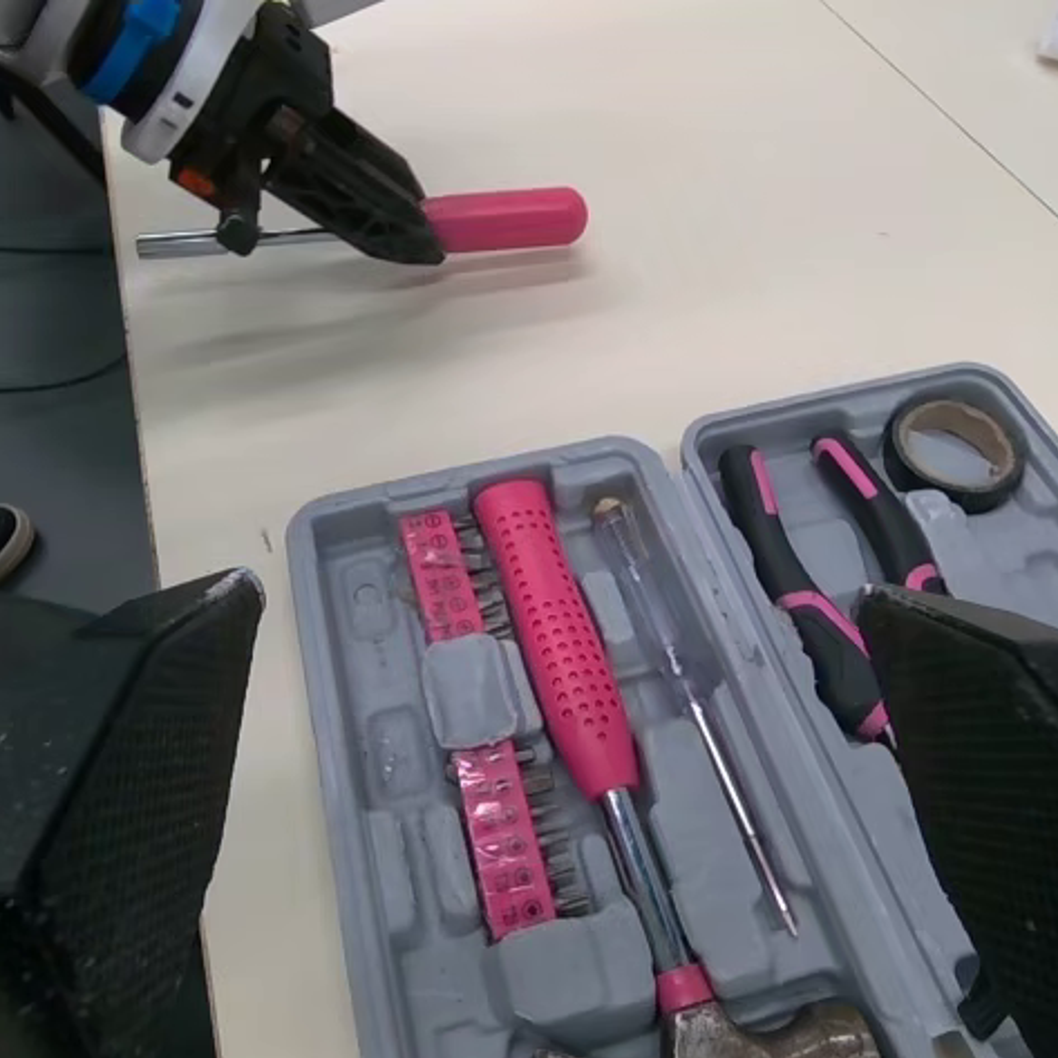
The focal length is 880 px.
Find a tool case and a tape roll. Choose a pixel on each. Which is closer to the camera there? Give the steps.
Tool case: at (448, 1000), depth ~ 20.3 cm
Tape roll: at (922, 414), depth ~ 29.1 cm
Depths: 20.3 < 29.1
Answer: tool case
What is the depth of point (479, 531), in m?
0.276
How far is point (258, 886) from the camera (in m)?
0.229
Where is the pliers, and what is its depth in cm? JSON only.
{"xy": [846, 683], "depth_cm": 23.7}
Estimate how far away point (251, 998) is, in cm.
21.4
